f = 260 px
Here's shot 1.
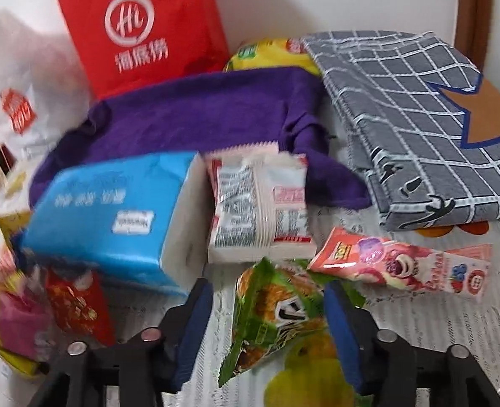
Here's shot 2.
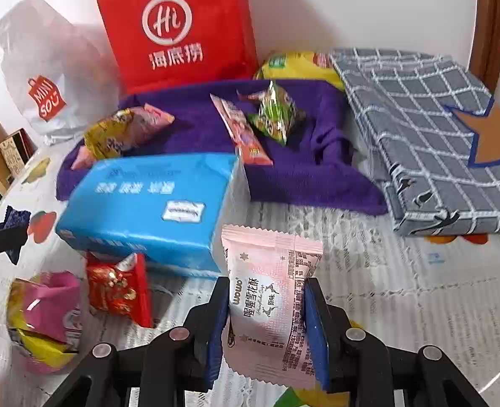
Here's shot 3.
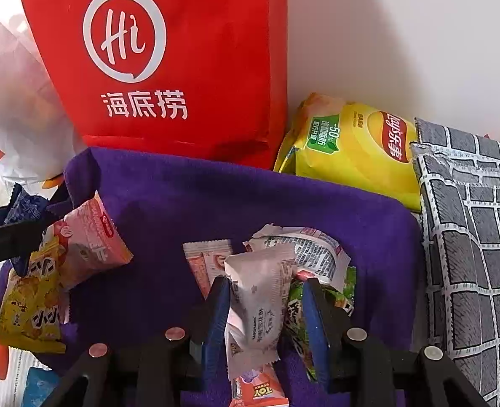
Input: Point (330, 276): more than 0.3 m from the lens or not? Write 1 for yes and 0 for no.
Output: 0
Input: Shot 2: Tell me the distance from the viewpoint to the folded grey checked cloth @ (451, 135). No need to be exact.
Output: 0.24 m
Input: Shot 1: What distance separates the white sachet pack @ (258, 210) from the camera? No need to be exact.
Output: 0.15 m
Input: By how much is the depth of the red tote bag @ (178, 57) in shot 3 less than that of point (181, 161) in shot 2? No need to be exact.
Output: 0.04 m
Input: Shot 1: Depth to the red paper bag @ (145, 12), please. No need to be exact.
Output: 0.26 m
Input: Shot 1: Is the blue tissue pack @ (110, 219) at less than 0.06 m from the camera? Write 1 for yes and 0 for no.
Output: 0
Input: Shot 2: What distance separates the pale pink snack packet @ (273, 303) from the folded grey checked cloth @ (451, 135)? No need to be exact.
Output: 0.30 m
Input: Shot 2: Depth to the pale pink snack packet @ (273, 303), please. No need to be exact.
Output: 0.11 m
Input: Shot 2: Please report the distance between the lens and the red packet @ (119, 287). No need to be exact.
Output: 0.16 m
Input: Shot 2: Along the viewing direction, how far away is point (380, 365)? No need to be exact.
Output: 0.06 m
